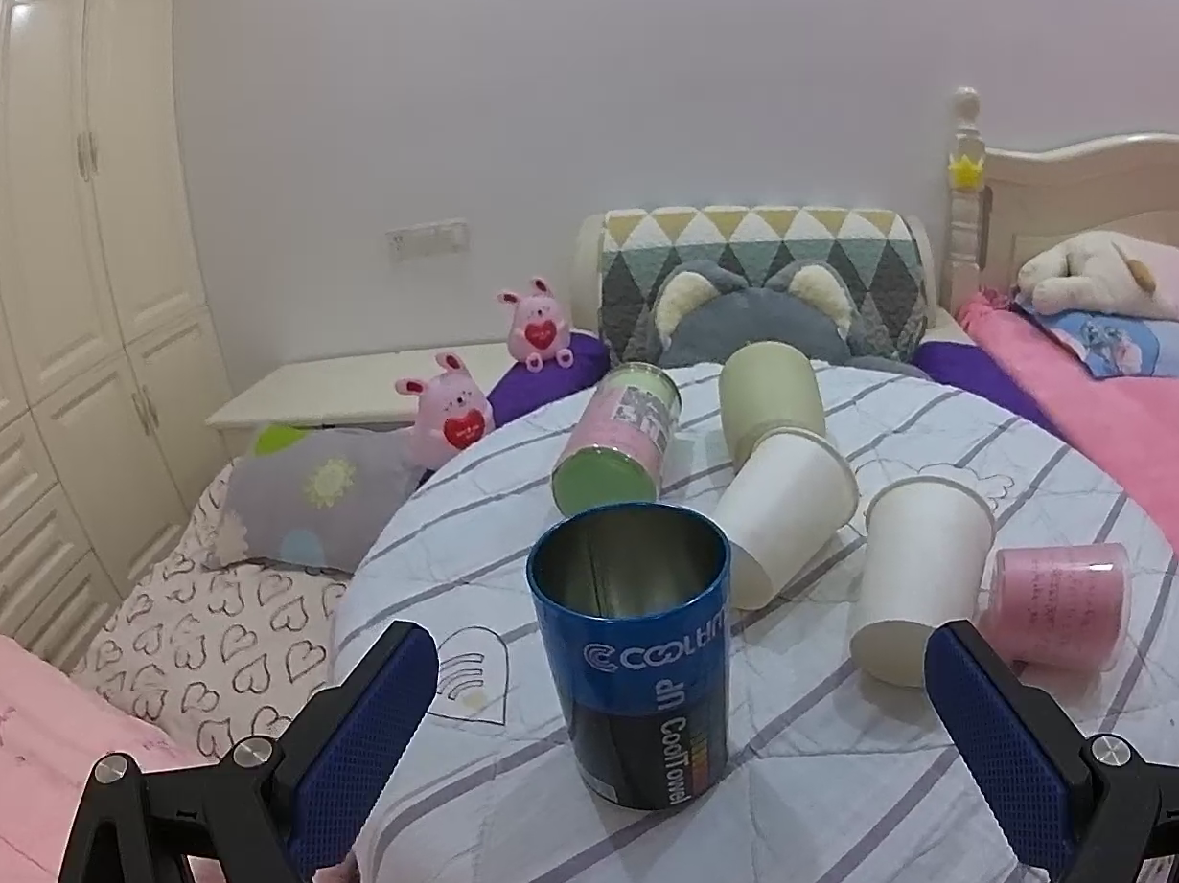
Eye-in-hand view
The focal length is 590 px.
### How wide is the blue can located at 629,584 from the gripper's point of view? Tell me briefly.
The blue can located at 629,584: about 58 mm.

### Next: the blue can located at 629,584 or the pink blanket located at 1150,433, which is closer to the camera? Answer in a sentence.
It's the blue can.

### Which sits closer to the camera, the pale green cup located at 767,385 or the pink cup located at 1054,610, in this frame? Answer in a sentence.
The pink cup is closest.

